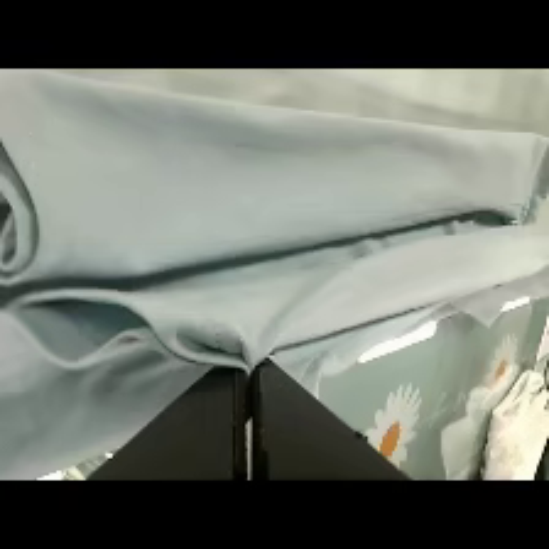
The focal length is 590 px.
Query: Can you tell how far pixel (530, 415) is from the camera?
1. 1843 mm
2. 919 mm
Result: 2. 919 mm
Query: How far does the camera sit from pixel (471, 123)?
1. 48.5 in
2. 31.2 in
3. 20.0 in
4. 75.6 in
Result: 3. 20.0 in
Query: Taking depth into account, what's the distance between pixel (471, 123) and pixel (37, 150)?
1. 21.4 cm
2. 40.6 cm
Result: 2. 40.6 cm
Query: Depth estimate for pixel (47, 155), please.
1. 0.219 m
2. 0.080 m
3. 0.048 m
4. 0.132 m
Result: 1. 0.219 m
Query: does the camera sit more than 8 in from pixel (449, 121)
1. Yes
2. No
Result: 1. Yes
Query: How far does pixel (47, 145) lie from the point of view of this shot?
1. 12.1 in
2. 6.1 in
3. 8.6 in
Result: 3. 8.6 in
